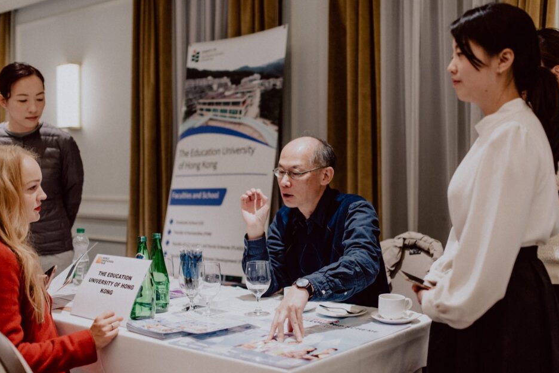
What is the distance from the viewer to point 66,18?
5.31m

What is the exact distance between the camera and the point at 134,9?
464 cm

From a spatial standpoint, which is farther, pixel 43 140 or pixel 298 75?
pixel 298 75

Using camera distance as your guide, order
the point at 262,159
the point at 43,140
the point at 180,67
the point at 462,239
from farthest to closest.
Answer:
the point at 180,67 > the point at 262,159 > the point at 43,140 > the point at 462,239

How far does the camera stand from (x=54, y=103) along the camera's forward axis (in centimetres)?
551

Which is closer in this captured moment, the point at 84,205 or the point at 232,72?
the point at 232,72

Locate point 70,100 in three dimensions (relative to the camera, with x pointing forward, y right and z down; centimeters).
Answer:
(518, -183, -76)

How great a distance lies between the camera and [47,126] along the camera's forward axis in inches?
117

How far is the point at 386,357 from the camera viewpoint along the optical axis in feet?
4.82

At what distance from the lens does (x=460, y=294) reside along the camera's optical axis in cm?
119

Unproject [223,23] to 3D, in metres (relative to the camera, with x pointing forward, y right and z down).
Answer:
(4.18, -0.40, -1.17)

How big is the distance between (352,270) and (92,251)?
381cm

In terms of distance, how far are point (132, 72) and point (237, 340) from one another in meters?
3.57

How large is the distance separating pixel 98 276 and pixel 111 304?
108 millimetres

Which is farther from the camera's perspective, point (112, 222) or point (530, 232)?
point (112, 222)

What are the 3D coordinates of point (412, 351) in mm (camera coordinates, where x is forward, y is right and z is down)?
(1571, 361, 450)

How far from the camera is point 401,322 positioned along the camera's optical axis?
5.15ft

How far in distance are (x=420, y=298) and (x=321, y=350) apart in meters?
0.26

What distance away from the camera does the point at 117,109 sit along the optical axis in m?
4.94

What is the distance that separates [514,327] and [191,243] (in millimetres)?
3006

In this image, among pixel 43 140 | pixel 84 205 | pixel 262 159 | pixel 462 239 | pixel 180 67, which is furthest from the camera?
pixel 84 205

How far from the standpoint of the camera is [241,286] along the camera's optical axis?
7.62 ft

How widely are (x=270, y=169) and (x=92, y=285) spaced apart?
200 cm
